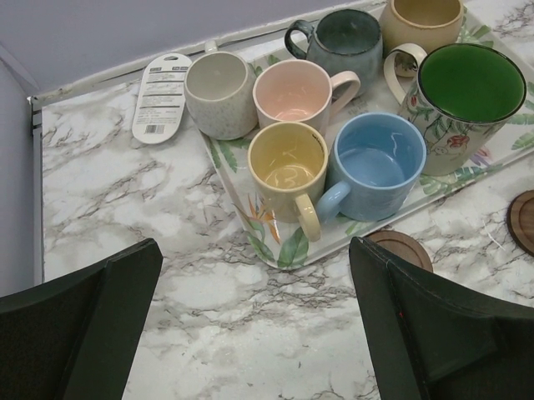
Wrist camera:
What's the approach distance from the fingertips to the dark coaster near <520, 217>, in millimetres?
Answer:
approximately 146 mm
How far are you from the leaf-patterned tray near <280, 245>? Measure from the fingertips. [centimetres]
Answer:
approximately 24 cm
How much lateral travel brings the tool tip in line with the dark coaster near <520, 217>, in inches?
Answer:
12 in to the right
